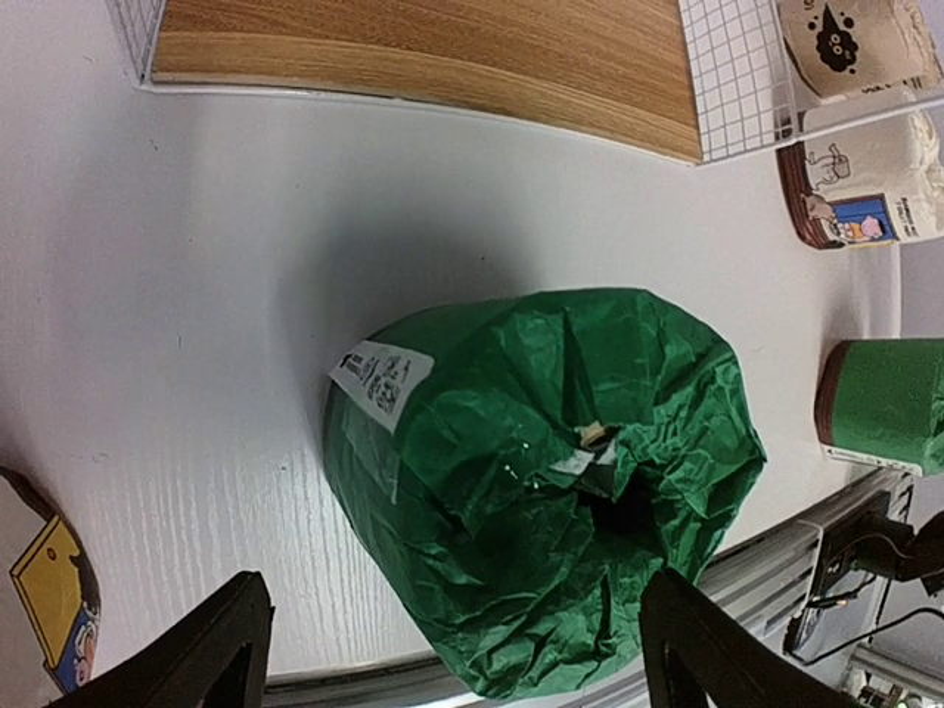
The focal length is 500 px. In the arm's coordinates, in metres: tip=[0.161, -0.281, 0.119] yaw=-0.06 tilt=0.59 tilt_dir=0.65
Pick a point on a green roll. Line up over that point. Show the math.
Green roll: pixel (879, 397)
Where the gripper would land: (446, 594)
Gap right in the image ≈ 0.400 m
Gap up in the image ≈ -0.004 m
Image right, in the arm's axes = (cos(yaw), sin(yaw)) = (cos(-0.06), sin(-0.06)) = (0.998, -0.060)
Image up, in the arm's axes = (-sin(yaw), cos(yaw)) = (0.060, 0.998)
Move = gap right × image right + gap up × image up = 0.400 × (0.998, -0.060) + (-0.004) × (0.060, 0.998) = (0.399, -0.028) m
Goal = tip + move = (0.161, -0.281) + (0.399, -0.028) = (0.560, -0.309) m
Distance to move = √(0.399² + (-0.028)²) = 0.400 m
Already lined up (within 0.02 m)? 0.400 ≥ 0.02, so no
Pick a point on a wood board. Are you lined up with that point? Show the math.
Wood board: pixel (598, 67)
Where the gripper would land: (446, 594)
Gap right in the image ≈ 0.135 m
Gap up in the image ≈ 0.190 m
Image right, in the arm's axes = (cos(yaw), sin(yaw)) = (cos(-0.06), sin(-0.06)) = (0.998, -0.060)
Image up, in the arm's axes = (-sin(yaw), cos(yaw)) = (0.060, 0.998)
Move = gap right × image right + gap up × image up = 0.135 × (0.998, -0.060) + 0.190 × (0.060, 0.998) = (0.146, 0.182) m
Goal = tip + move = (0.161, -0.281) + (0.146, 0.182) = (0.307, -0.099) m
Distance to move = √(0.146² + 0.182²) = 0.233 m
Lined up (within 0.02 m)? 0.233 ≥ 0.02, so no
